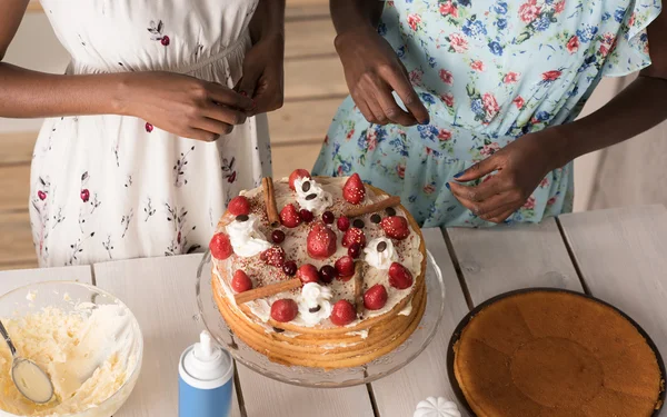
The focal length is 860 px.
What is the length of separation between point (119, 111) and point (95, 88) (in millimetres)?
52

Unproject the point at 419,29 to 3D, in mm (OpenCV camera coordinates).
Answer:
(156, -325, 1562)

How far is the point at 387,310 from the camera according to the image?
4.12ft

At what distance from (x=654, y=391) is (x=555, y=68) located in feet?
1.85

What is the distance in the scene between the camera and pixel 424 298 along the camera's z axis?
1.38 meters

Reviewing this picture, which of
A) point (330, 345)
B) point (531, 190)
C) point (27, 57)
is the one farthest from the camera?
point (27, 57)

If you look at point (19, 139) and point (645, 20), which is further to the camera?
point (19, 139)

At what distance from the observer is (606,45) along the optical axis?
147 centimetres

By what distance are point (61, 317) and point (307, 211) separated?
421mm

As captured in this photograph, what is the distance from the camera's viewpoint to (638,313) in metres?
1.47

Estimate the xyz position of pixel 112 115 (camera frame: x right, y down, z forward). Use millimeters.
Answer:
(-394, -167, 1534)

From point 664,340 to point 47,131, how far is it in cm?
115

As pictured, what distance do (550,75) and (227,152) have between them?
2.07 ft

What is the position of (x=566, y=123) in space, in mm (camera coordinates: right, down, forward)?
(417, -151, 1540)

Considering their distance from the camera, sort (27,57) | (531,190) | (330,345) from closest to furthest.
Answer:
(330,345) < (531,190) < (27,57)

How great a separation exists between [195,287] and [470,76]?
0.63 meters

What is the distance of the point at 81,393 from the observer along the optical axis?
1.27 meters

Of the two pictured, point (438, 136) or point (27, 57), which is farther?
point (27, 57)

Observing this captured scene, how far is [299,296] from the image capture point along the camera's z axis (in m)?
1.26

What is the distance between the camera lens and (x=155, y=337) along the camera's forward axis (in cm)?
137

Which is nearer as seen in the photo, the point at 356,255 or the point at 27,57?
the point at 356,255

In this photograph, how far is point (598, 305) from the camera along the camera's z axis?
1434 millimetres

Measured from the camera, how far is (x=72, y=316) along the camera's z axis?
136 cm
